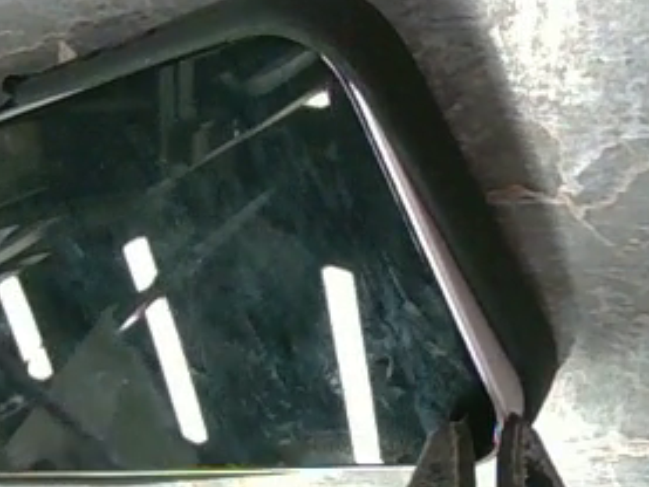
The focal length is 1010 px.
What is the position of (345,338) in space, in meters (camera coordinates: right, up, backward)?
(0.004, -0.014, -0.153)

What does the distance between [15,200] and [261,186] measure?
0.053 metres

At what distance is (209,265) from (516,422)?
0.055 metres

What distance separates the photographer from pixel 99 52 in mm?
162

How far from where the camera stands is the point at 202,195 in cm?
15.6

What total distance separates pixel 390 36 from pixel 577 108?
1.06 inches

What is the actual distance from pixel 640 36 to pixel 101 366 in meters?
0.113

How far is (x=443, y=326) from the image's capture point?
0.466ft

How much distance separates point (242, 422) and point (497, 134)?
0.069m

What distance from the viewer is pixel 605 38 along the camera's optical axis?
0.124 metres

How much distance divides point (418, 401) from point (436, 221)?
30 millimetres

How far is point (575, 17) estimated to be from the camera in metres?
0.125

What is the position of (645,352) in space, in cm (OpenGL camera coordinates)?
(4.8, -1.6, -14.5)

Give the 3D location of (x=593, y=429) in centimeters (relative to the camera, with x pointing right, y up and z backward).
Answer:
(4.3, -3.0, -15.7)

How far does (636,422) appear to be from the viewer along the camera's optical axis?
0.498 ft

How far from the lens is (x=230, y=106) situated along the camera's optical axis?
0.478 ft

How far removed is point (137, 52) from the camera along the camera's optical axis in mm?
153

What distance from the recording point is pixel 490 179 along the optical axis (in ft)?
0.469
